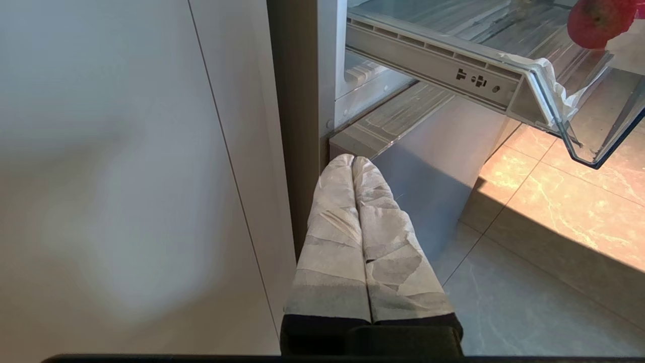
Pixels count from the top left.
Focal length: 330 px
what is distance between the surface at (273,237) and the surface at (617,315) -> I get 120.1 cm.
what is distance between the surface at (570,170) and the surface at (307,100) -> I get 162.0 cm.
what is distance between the surface at (36,52) and the surface at (59,148) -> I get 5.5 cm.
Could you figure out which of the surface at (386,143) and the surface at (59,148) is farther away? -> That would be the surface at (386,143).
Estimate depth: the surface at (36,52). -> 16.5 cm, roughly.
How far back from the lens is the surface at (617,315)? -> 102.8 cm, roughly.
What's the depth of the surface at (570,170) in this frame? -> Its depth is about 149.2 cm.
